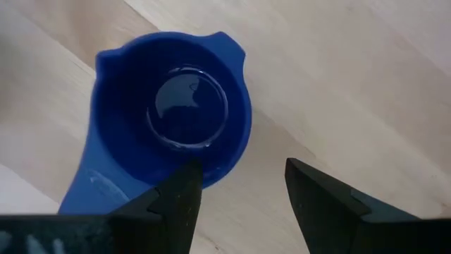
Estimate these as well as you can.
[INFO] TCP to the dark blue bowl at (173, 116) along tool axis (centimeters): 4.9
[INFO] the dark blue bowl at (173, 116) offset from gripper (L/R) (centimeters; count right as positive): -4.5
[INFO] the dark blue bowl at (173, 116) vertical misalignment, end effector frame (centimeters; use signs: + is down): -0.9
